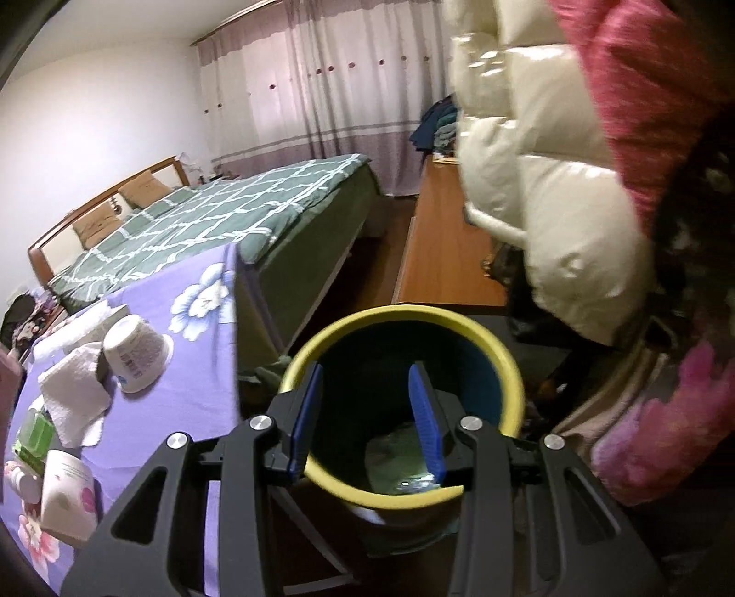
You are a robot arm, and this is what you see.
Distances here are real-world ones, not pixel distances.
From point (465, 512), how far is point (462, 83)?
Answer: Roughly 12.7 in in a straight line.
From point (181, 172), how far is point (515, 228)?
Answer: Roughly 129.8 in in a straight line.
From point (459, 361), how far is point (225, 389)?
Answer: Roughly 10.2 in in a straight line.
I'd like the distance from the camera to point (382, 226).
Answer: Its depth is about 89.2 in.
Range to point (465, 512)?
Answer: Roughly 1.9 in from the viewpoint.
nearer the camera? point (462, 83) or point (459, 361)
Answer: Looks like point (462, 83).
